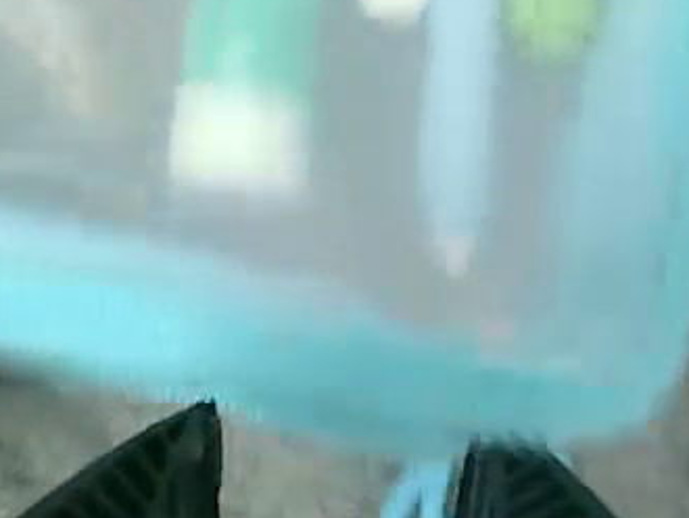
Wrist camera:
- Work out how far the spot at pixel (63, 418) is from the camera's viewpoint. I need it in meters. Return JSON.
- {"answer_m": 0.228}
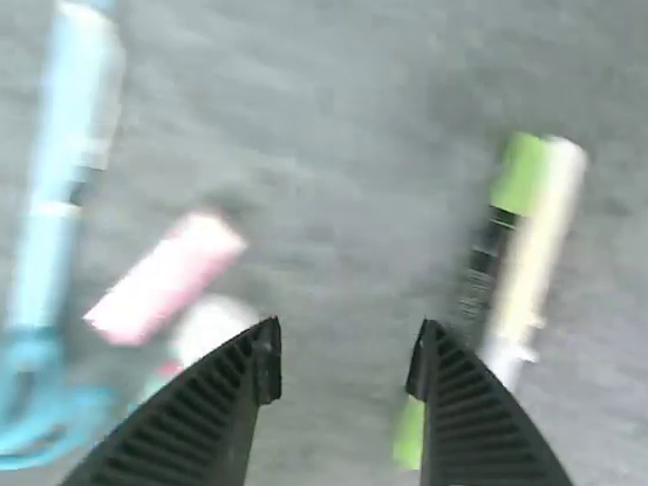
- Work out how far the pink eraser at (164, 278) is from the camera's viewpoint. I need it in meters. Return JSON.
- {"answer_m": 0.195}
